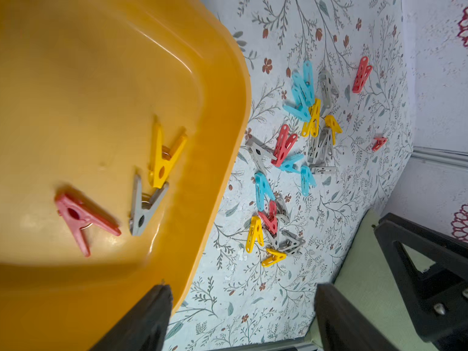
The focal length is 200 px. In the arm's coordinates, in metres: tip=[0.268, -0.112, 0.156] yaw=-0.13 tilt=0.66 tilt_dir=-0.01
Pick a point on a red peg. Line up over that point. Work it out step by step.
Red peg: at (285, 141)
Going straight down, the gripper lands at: (159, 189)
Error right in the image ~ 0.178 m
Error up in the image ~ 0.018 m
Image right, in the arm's axes = (cos(yaw), sin(yaw)) = (cos(-0.13), sin(-0.13)) = (0.992, -0.130)
Image up, in the arm's axes = (-sin(yaw), cos(yaw)) = (0.130, 0.992)
Move = error right * image right + error up * image up = 0.178 * (0.992, -0.130) + 0.018 * (0.130, 0.992) = (0.179, -0.005) m
New position = tip + move = (0.268, -0.112) + (0.179, -0.005) = (0.447, -0.117) m
Length of the move = sqrt(0.179**2 + (-0.005)**2) = 0.179 m
Lined up before moving (within 0.02 m)? 0.179 >= 0.02, so no
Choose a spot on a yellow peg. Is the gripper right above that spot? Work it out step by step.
Yellow peg: at (164, 155)
Going straight down, the gripper lands at: (159, 189)
Error right in the image ~ 0.009 m
Error up in the image ~ 0.029 m
Image right, in the arm's axes = (cos(yaw), sin(yaw)) = (cos(-0.13), sin(-0.13)) = (0.992, -0.130)
Image up, in the arm's axes = (-sin(yaw), cos(yaw)) = (0.130, 0.992)
Move = error right * image right + error up * image up = 0.009 * (0.992, -0.130) + 0.029 * (0.130, 0.992) = (0.013, 0.028) m
New position = tip + move = (0.268, -0.112) + (0.013, 0.028) = (0.281, -0.084) m
Length of the move = sqrt(0.013**2 + 0.028**2) = 0.031 m
Lined up (within 0.02 m)? 0.031 >= 0.02, so no
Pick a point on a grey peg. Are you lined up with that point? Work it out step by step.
Grey peg: at (142, 212)
Going straight down, the gripper lands at: (159, 189)
Error right in the image ~ -0.020 m
Error up in the image ~ -0.016 m
Image right, in the arm's axes = (cos(yaw), sin(yaw)) = (cos(-0.13), sin(-0.13)) = (0.992, -0.130)
Image up, in the arm's axes = (-sin(yaw), cos(yaw)) = (0.130, 0.992)
Move = error right * image right + error up * image up = -0.020 * (0.992, -0.130) + (-0.016) * (0.130, 0.992) = (-0.022, -0.013) m
New position = tip + move = (0.268, -0.112) + (-0.022, -0.013) = (0.246, -0.125) m
Length of the move = sqrt((-0.022)**2 + (-0.013)**2) = 0.026 m
Lined up (within 0.02 m)? 0.026 >= 0.02, so no
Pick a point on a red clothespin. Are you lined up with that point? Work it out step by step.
Red clothespin: at (364, 70)
Going straight down, the gripper lands at: (159, 189)
Error right in the image ~ 0.388 m
Error up in the image ~ 0.113 m
Image right, in the arm's axes = (cos(yaw), sin(yaw)) = (cos(-0.13), sin(-0.13)) = (0.992, -0.130)
Image up, in the arm's axes = (-sin(yaw), cos(yaw)) = (0.130, 0.992)
Move = error right * image right + error up * image up = 0.388 * (0.992, -0.130) + 0.113 * (0.130, 0.992) = (0.400, 0.062) m
New position = tip + move = (0.268, -0.112) + (0.400, 0.062) = (0.668, -0.050) m
Length of the move = sqrt(0.400**2 + 0.062**2) = 0.405 m
Lined up (within 0.02 m)? 0.405 >= 0.02, so no
